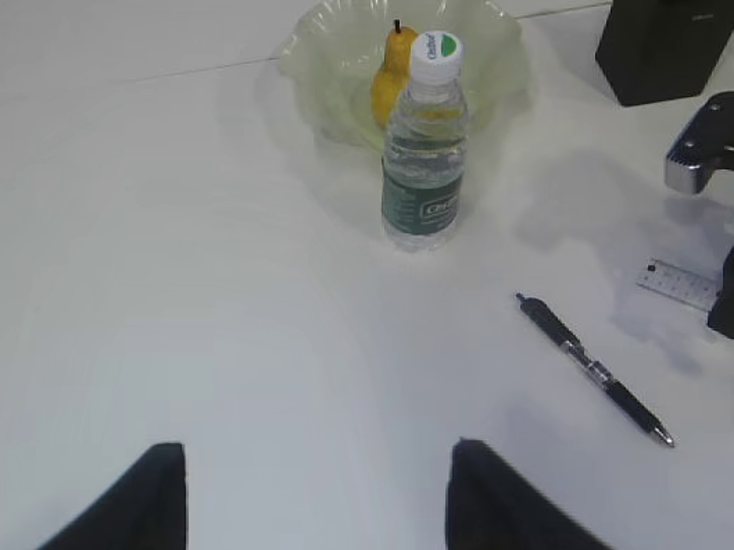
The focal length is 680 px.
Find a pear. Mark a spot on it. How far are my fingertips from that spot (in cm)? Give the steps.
Where the fingertips would meet: at (315, 490), depth: about 12.0 cm
Pear: at (393, 75), depth: about 58.1 cm
Forward = object depth - fingertip depth = 58.1 - 12.0 = 46.1 cm
Right of the fingertips: about 7.4 cm
Down from the fingertips: about -23.1 cm
Total distance = sqrt(forward^2 + right^2 + down^2) = sqrt(46.1^2 + 7.4^2 + (-23.1)^2) = 52.1 cm
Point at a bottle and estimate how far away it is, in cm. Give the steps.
Position in the image: (428, 128)
Opposite edges: (385, 135), (465, 145)
Apparent size = sqrt((465 - 385)^2 + (145 - 135)^2) = 81 px
Actual size: about 5.5 cm
Depth = focal length * actual size / apparent size = 680 * 5.5 / 81 = 46.2 cm
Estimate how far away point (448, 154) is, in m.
0.47
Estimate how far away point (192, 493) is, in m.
0.47
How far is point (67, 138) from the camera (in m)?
0.66
